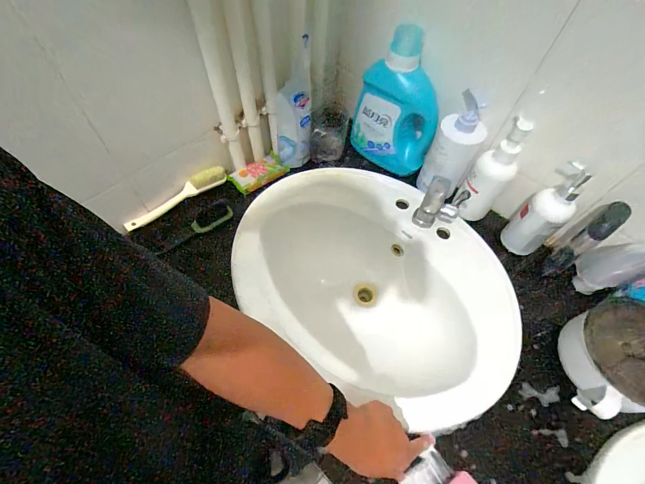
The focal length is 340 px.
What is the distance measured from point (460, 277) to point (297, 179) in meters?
0.378

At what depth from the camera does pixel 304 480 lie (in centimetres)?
107.4

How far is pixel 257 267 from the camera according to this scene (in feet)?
2.128

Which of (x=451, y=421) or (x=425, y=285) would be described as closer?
(x=451, y=421)

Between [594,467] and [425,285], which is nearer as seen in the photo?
[594,467]

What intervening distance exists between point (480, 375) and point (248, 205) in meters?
0.513

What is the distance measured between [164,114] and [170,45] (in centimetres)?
11.9

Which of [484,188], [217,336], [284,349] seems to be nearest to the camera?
[217,336]

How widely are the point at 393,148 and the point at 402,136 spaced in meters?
0.035

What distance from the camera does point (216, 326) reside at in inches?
12.73

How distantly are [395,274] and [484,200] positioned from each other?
233mm

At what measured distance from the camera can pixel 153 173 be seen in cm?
62.7

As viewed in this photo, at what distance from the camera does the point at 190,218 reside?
0.667 metres

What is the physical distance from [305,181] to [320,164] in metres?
0.083

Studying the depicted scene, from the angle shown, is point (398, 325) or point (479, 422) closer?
point (479, 422)

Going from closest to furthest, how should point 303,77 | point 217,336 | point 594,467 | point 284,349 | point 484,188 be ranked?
point 217,336 < point 284,349 < point 594,467 < point 484,188 < point 303,77

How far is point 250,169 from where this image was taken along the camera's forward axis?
28.43 inches

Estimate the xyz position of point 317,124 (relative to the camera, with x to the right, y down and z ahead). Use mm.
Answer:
(-10, -239, 683)

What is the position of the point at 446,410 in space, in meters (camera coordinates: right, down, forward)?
(0.187, 0.256, 0.510)

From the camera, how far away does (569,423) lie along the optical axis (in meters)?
0.510

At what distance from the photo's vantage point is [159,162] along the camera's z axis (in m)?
0.623

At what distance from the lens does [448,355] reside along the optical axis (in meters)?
0.581

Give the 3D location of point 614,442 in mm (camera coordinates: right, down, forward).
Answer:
(429, 295, 495)
